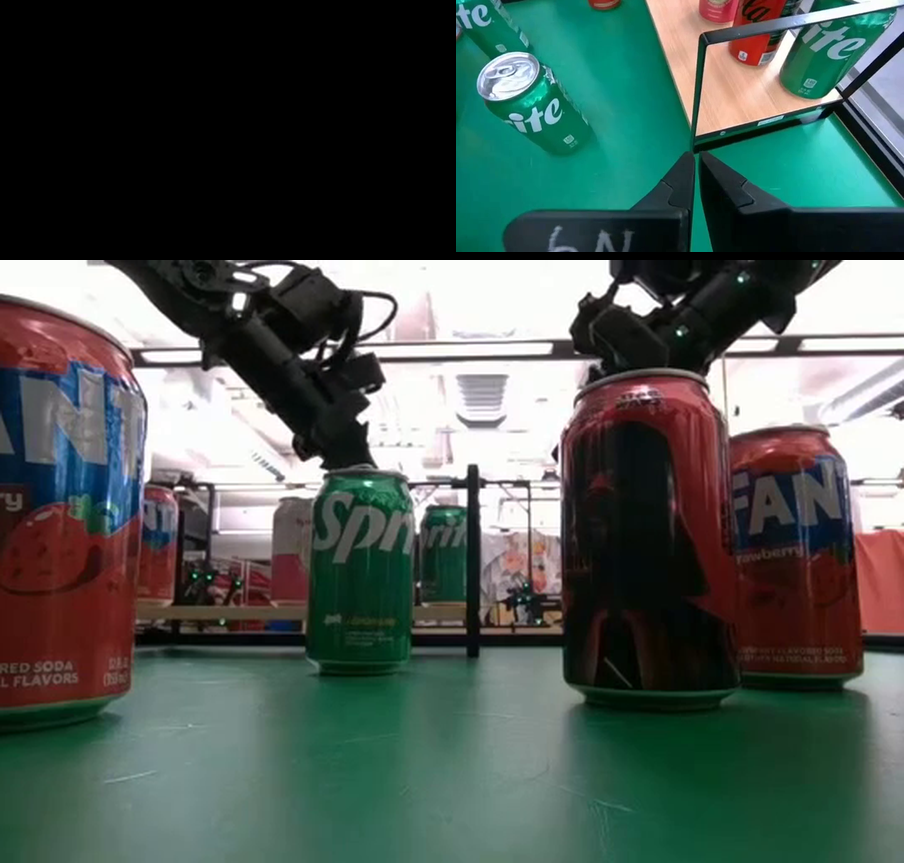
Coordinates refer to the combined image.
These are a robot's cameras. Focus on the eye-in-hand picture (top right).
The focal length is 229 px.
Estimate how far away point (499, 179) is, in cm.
27.8
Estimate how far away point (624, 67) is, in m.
0.37
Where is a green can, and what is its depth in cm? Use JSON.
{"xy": [527, 105], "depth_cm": 20.1}
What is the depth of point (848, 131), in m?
0.31
